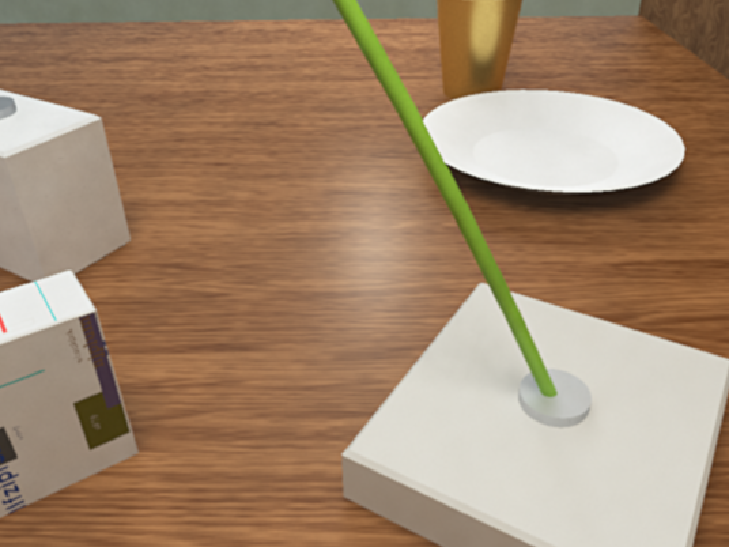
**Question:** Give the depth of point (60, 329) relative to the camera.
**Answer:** From the lens, point (60, 329) is about 23.2 cm away.

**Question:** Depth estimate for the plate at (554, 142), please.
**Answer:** The distance from the camera to the plate at (554, 142) is 52.7 cm.

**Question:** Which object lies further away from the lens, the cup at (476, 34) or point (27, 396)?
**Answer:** Of the cup at (476, 34) and point (27, 396), the camera is farther from the cup at (476, 34).

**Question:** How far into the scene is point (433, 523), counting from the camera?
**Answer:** The distance from the camera to point (433, 523) comes out to 23.6 cm.

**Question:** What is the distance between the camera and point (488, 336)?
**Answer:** Looking through the camera, point (488, 336) is about 29.6 cm away.

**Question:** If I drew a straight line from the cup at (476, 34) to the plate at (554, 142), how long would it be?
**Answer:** The Euclidean distance from the cup at (476, 34) to the plate at (554, 142) measures 12.2 cm.

